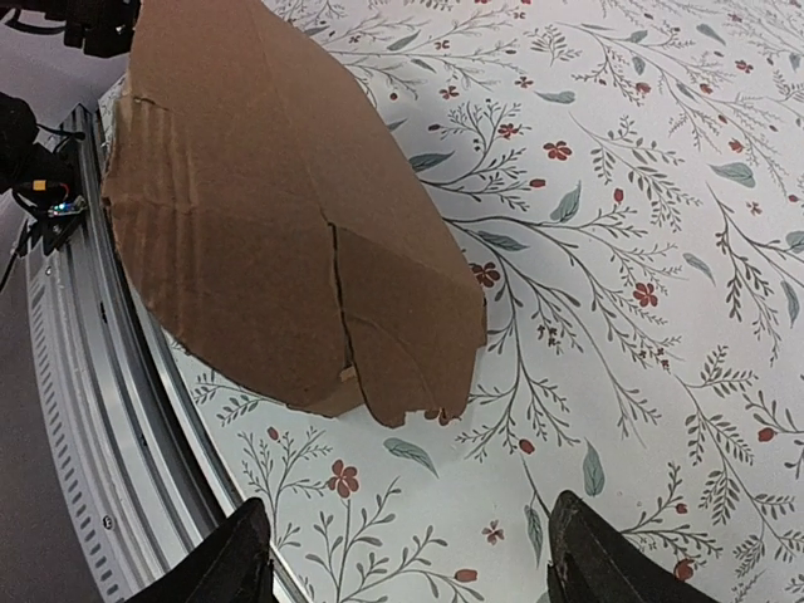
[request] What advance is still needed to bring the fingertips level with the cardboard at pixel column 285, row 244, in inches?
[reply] 0.8 inches.
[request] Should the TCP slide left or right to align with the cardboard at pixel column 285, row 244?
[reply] Left.
